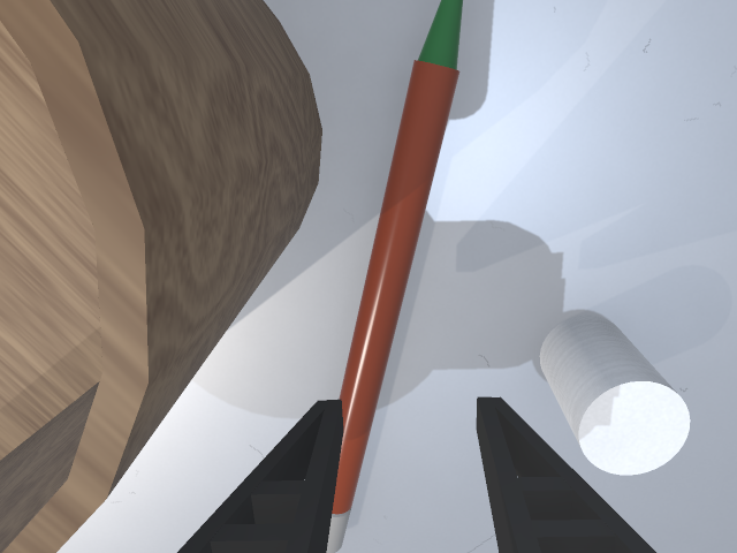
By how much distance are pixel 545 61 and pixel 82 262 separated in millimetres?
110

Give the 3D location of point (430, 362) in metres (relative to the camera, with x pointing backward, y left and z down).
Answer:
(-0.134, -0.015, 0.021)

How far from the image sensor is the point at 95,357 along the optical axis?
0.443ft

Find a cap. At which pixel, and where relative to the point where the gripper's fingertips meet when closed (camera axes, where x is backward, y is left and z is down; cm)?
(613, 396), offset (-0.6, -3.9, -0.1)

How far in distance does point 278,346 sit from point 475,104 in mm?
72

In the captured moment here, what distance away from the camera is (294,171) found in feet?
0.292

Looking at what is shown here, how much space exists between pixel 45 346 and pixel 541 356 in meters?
0.119

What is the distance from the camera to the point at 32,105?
0.382 ft

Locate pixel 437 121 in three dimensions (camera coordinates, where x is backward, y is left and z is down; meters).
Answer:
(-0.107, -0.014, -0.030)

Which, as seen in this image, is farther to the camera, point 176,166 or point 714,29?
point 714,29

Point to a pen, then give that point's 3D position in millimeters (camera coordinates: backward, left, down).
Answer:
(395,248), at (-115, -6, -6)

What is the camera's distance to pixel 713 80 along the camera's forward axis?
10.9cm

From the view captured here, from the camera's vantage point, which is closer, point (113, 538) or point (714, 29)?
point (714, 29)

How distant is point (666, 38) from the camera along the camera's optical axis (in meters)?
0.108

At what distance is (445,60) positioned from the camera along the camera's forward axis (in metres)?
0.104

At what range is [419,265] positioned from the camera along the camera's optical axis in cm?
12.6

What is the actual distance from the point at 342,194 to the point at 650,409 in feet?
0.249

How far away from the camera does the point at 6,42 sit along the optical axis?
0.370 feet

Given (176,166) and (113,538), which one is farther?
(113,538)
